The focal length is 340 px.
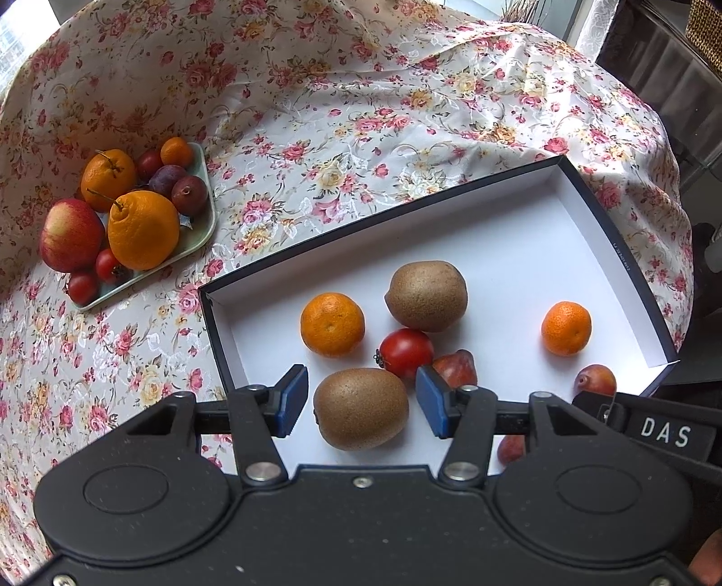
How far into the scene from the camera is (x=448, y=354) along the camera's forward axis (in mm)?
218

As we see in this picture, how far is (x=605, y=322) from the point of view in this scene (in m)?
0.24

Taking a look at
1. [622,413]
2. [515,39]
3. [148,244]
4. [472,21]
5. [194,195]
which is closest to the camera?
[622,413]

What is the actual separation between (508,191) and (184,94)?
0.34 meters

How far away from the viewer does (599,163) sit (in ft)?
0.81

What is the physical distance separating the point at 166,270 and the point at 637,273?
417mm

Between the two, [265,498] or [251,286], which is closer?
[265,498]

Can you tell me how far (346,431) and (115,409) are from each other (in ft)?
0.70

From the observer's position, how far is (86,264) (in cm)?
24.7

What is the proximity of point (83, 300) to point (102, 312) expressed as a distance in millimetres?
25

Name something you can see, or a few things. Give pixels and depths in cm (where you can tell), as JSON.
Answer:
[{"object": "pale green tray", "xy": [205, 226], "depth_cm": 28.0}, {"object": "apple", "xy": [70, 235]}, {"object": "shallow box", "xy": [386, 216], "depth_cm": 23.5}, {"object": "tomato", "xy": [405, 353], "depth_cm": 21.1}, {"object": "brown kiwi", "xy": [361, 415], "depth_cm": 18.3}, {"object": "mandarin", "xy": [333, 323], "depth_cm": 21.0}]

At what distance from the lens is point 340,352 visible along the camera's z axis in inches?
8.45

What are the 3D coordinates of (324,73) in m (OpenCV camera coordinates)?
(-0.047, -0.261, 0.337)

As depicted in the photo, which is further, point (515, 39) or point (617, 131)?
point (515, 39)

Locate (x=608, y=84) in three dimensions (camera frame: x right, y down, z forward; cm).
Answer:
(32.5, -27.7, 29.2)

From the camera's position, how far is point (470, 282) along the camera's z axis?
0.834 feet

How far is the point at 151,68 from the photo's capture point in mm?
230

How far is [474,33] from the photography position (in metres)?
0.34
